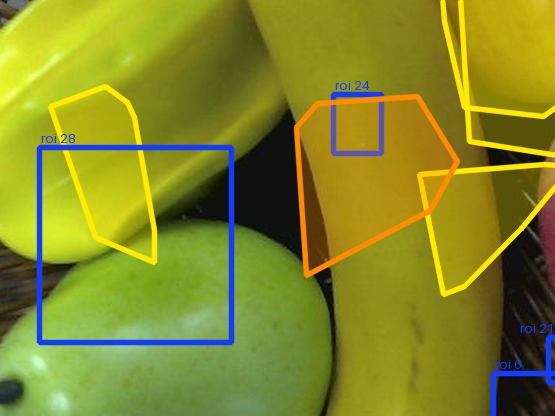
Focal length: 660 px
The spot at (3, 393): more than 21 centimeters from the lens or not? No.
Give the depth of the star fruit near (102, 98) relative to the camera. The star fruit near (102, 98) sits about 15 centimeters away.
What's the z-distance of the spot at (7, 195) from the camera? Roughly 16 centimeters from the viewpoint.
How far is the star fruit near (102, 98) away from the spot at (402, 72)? Looks like 7 centimeters.
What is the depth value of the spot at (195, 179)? Its depth is about 16 centimeters.
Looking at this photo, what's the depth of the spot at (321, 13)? 13 centimeters.
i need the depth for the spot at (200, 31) About 15 centimeters from the camera.
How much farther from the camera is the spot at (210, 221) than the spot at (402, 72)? 3 centimeters, approximately.
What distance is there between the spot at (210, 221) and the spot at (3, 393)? The distance is about 6 centimeters.
